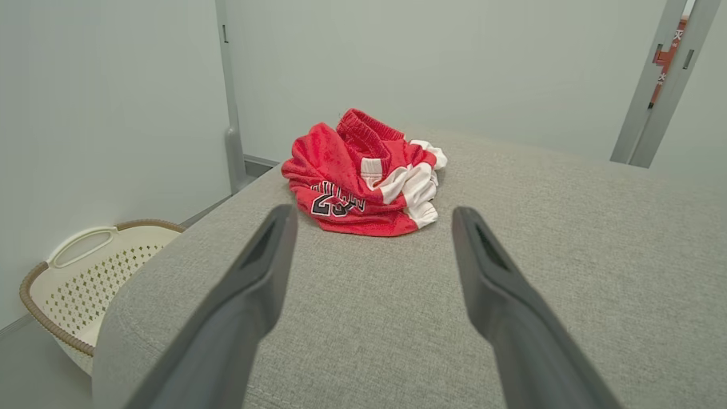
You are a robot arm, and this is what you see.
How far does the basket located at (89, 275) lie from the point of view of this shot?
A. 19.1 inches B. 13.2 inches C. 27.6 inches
C
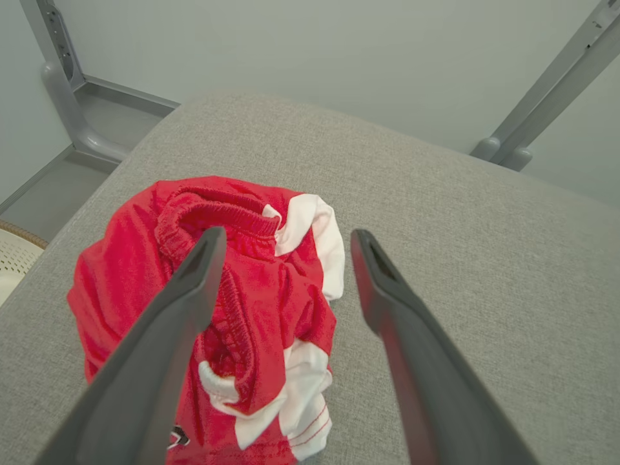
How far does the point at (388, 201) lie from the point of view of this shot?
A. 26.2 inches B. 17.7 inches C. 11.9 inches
C
